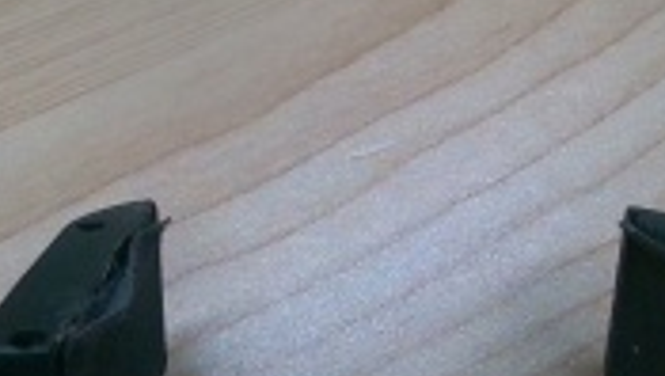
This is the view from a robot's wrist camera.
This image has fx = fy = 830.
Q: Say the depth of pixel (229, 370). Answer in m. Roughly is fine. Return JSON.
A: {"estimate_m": 0.10}
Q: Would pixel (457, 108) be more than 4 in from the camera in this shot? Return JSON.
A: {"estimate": true}
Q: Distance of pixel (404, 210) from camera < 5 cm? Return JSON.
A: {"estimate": false}
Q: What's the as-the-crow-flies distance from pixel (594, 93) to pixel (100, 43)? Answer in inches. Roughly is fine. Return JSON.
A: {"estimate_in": 3}
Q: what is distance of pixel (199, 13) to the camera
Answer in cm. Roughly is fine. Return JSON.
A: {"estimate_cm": 14}
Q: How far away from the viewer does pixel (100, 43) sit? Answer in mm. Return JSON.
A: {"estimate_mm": 139}
